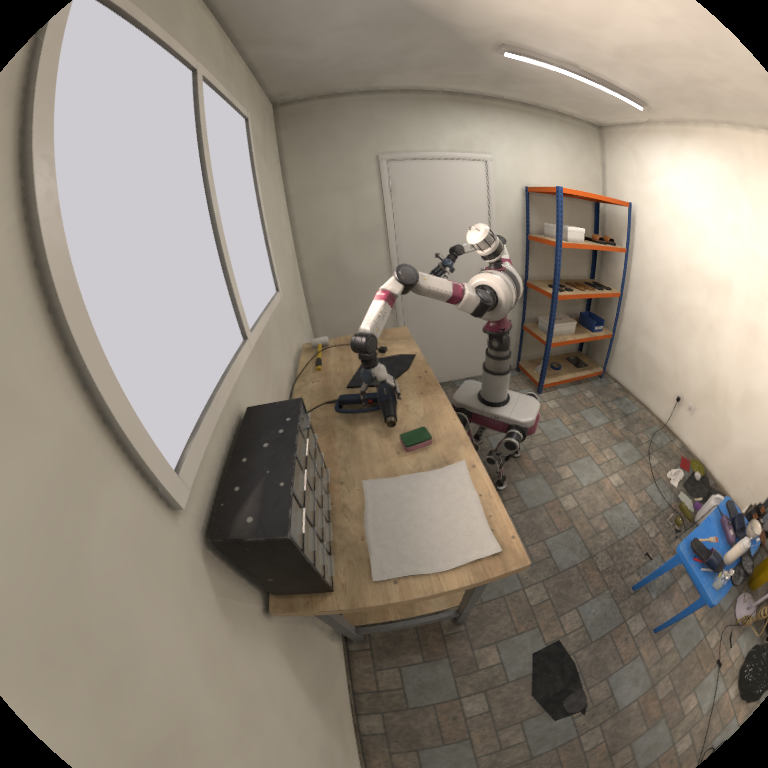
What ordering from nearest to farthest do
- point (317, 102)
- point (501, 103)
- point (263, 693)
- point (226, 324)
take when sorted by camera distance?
point (263, 693) < point (226, 324) < point (317, 102) < point (501, 103)

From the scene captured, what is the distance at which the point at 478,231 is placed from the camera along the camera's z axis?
1.124 meters

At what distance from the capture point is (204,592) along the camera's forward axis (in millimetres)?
365

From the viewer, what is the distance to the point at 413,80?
4.118ft

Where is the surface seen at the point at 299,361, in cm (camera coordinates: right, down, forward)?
(-46.2, -12.3, 158.3)

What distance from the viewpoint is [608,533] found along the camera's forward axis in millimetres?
1293

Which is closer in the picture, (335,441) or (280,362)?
(335,441)

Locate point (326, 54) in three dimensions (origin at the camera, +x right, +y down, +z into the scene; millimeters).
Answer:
(-296, -1699, 831)

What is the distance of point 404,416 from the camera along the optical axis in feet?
3.629

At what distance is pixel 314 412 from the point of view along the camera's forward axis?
1.187 m

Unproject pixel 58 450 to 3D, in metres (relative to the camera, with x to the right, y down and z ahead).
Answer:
(-0.354, 0.072, 0.177)

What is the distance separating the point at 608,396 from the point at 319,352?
2.649 meters

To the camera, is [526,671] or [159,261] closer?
[159,261]

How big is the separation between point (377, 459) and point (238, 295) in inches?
26.24

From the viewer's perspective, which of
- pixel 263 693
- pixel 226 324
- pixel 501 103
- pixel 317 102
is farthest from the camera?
pixel 501 103

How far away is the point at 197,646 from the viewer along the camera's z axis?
0.276 metres

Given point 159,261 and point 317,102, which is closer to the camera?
point 159,261

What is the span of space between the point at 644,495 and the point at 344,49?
324.3 centimetres

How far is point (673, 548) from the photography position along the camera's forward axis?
102.0 centimetres

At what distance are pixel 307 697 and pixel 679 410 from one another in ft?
10.140

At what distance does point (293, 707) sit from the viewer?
41.4 cm

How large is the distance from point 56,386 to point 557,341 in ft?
9.142

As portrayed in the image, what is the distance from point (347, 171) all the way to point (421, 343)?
5.077 feet
